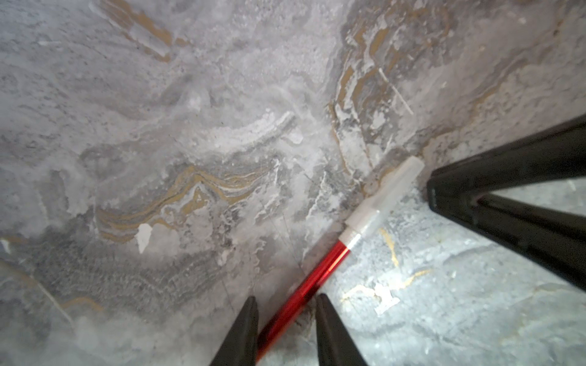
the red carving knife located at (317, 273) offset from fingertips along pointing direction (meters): 0.006
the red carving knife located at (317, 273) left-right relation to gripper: right
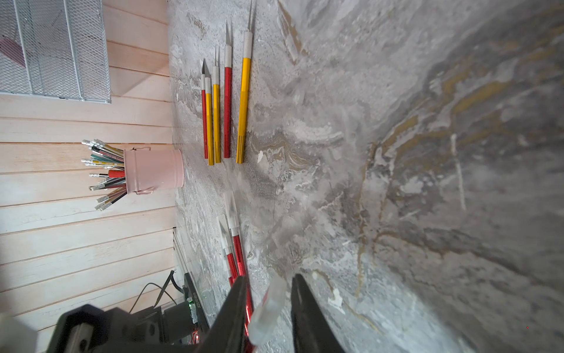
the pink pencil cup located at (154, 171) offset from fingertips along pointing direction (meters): 0.334
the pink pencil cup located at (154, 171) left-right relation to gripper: left
